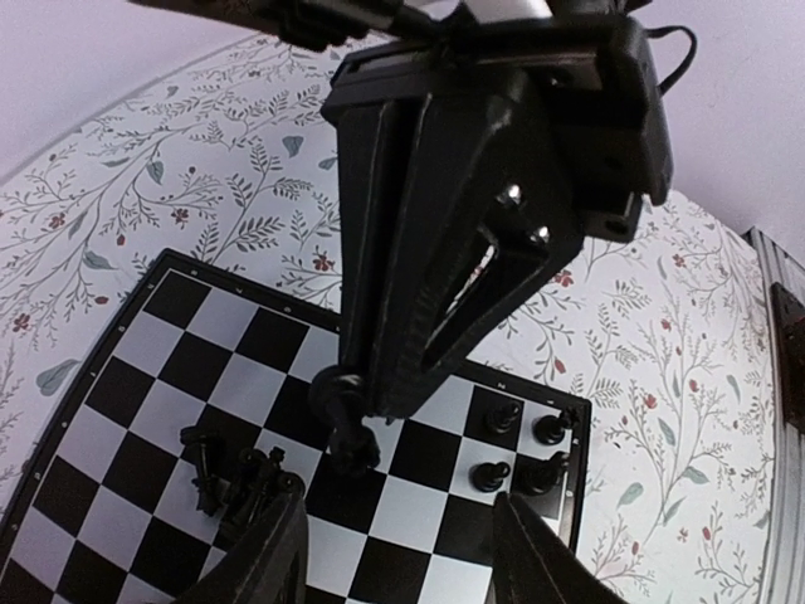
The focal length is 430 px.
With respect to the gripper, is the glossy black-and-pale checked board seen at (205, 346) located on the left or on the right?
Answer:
Left.
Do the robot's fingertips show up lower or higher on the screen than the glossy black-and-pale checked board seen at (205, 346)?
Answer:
Lower.
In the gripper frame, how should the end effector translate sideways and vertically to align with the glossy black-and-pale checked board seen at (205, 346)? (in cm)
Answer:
10.4 cm to the left, then 2.9 cm down.
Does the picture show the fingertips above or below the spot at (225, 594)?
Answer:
Above.
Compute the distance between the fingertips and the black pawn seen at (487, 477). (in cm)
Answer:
11.5 cm.
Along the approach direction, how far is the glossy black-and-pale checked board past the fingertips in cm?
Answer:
11.8 cm.
